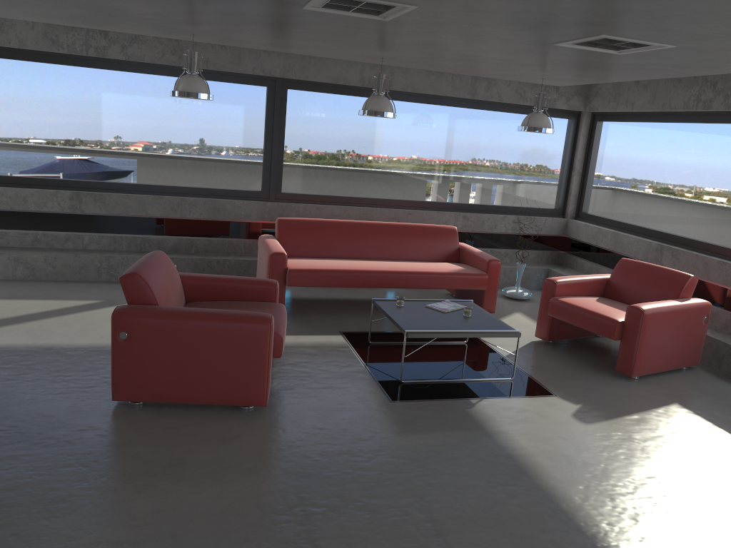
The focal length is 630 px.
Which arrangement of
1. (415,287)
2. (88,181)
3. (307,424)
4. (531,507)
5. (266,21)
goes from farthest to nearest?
(88,181), (415,287), (266,21), (307,424), (531,507)

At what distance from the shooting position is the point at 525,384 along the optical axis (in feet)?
17.3

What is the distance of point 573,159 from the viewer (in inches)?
351

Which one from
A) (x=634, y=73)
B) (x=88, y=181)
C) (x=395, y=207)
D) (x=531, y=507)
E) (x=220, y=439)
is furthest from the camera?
(x=395, y=207)

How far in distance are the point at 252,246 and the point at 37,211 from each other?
2.44 metres

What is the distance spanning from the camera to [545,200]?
9043 millimetres

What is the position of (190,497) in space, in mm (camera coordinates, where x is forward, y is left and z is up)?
(3278, 904, -1159)

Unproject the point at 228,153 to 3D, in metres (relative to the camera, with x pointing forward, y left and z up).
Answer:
(7.71, 1.67, 1.46)

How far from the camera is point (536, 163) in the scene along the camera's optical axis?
8.86 metres

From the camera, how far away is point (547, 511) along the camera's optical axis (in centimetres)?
344

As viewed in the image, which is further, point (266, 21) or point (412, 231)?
point (412, 231)

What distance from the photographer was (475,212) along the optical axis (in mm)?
8706

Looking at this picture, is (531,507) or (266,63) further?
(266,63)

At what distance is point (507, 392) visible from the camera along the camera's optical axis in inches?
199

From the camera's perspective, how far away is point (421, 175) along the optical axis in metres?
8.45

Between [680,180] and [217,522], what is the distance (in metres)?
6.44

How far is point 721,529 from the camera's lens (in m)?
3.43

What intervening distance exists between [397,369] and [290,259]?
2139 millimetres

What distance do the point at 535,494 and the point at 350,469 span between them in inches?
41.9

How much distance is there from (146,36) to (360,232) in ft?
10.6

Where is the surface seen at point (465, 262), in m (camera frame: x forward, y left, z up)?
(7.58, -1.19, 0.13)

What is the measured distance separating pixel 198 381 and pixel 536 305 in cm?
495

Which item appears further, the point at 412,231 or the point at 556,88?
the point at 556,88
